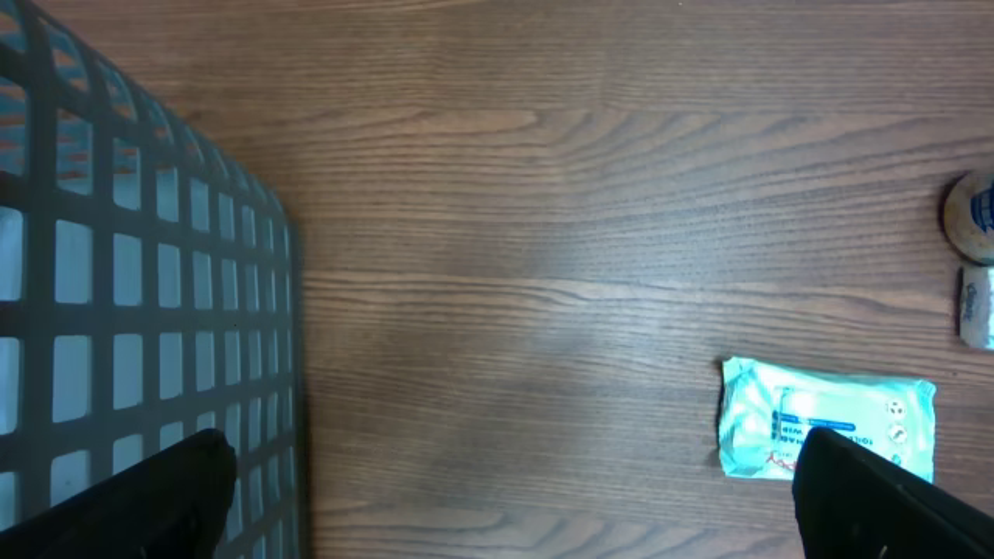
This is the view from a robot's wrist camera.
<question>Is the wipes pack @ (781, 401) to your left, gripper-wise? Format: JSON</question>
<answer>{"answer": false}</answer>
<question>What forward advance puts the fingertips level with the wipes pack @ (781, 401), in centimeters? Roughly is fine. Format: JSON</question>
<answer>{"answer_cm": 18}</answer>
